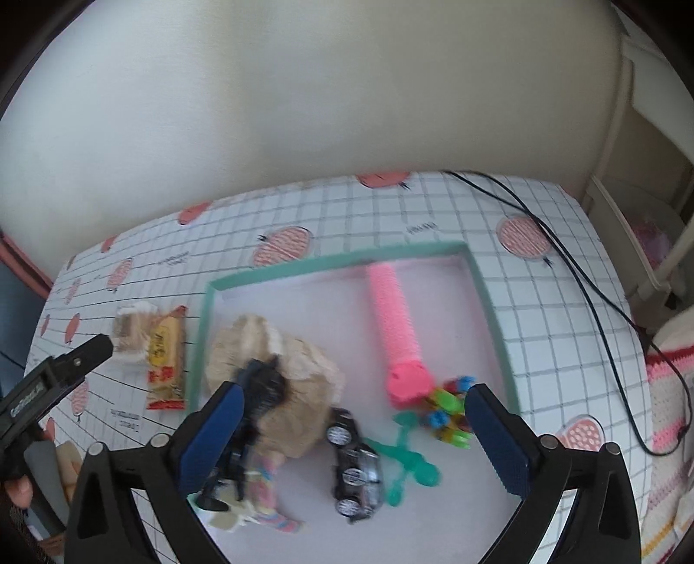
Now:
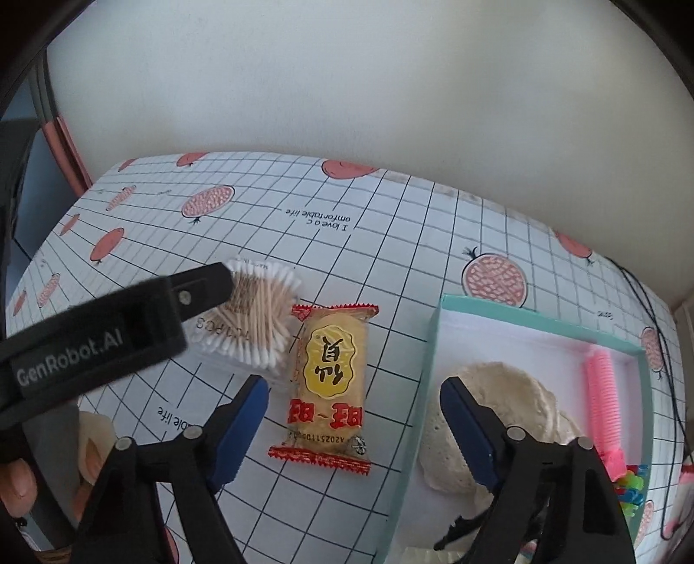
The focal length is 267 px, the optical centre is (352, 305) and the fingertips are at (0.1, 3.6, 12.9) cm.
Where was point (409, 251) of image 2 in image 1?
[219, 258]
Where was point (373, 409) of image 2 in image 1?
[186, 368]
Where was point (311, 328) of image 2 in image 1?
[154, 330]
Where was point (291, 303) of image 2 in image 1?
[152, 321]
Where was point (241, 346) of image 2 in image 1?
[130, 353]
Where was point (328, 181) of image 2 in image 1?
[181, 228]
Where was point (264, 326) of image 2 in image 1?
[138, 339]
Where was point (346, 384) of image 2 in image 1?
[165, 356]
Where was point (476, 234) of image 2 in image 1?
[270, 220]
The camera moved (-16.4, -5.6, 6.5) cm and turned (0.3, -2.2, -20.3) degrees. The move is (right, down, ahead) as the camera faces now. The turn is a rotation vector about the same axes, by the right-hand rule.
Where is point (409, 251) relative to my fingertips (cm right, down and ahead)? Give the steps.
Match in image 1: (219, 258)
Lens distortion: too large to triangulate
Depth by eye ≈ 22.0 cm
Right of the camera ≈ 4.8 cm
Down from the camera ≈ -4.6 cm
From the fingertips = (right, down, depth) − fingertips = (4.8, -4.6, 22.0) − (0.1, 3.6, 12.9) = (4.7, -8.2, 9.1) cm
Would the fingertips close on that exact spot? no
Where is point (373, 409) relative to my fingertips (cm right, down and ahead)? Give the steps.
Match in image 1: (186, 368)
Lens distortion: too large to triangulate
Depth by eye ≈ 15.4 cm
Right of the camera ≈ 1.3 cm
Down from the camera ≈ 6.4 cm
From the fingertips = (right, down, depth) − fingertips = (1.3, 6.4, 15.4) − (0.1, 3.6, 12.9) = (1.2, 2.8, 2.5) cm
Would the fingertips close on that exact spot? no
